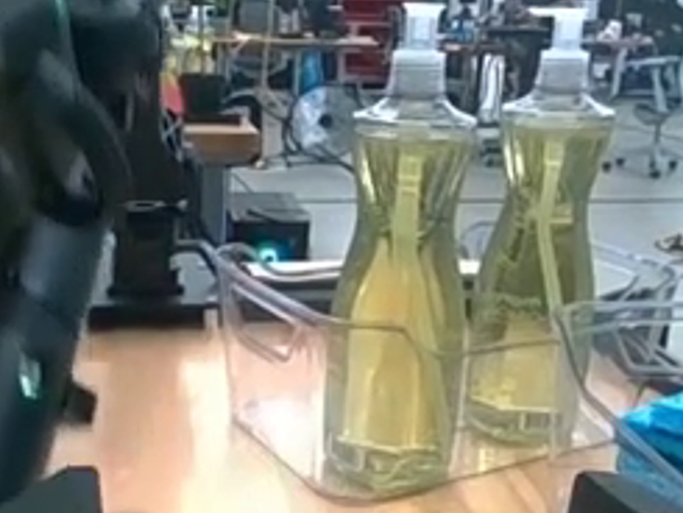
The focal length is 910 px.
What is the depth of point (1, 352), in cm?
20.2
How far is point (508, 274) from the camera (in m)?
0.53
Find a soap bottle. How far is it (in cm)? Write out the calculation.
Pixel: (400, 294)
Endpoints: (386, 496), (417, 3)
Span in the image = √((417 - 386)² + (496 - 3)²) = 494 px
Physical span ≈ 26.1 cm
Distance from the camera = focal length · physical span / span in the image = 910 · 26.1 / 494 = 48.1 cm
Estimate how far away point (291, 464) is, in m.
0.54
